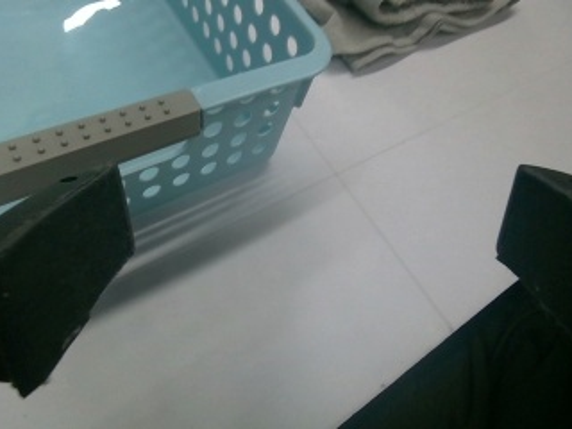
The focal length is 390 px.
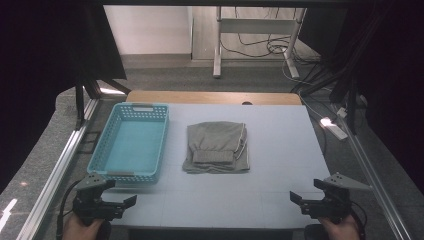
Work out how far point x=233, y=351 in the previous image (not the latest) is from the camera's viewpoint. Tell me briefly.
17.6 cm.
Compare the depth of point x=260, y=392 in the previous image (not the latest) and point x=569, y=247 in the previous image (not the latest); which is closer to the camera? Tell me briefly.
Point x=569, y=247 in the previous image (not the latest) is closest.
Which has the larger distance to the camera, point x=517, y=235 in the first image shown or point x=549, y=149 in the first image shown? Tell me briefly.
Point x=549, y=149 in the first image shown is farther.
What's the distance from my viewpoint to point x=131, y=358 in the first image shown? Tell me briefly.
16.5 cm or so.
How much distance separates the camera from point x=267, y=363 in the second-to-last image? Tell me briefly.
I'd say 17.6 cm.
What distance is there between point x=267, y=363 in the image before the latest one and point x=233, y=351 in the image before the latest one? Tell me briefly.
Best guess: 1.6 cm.
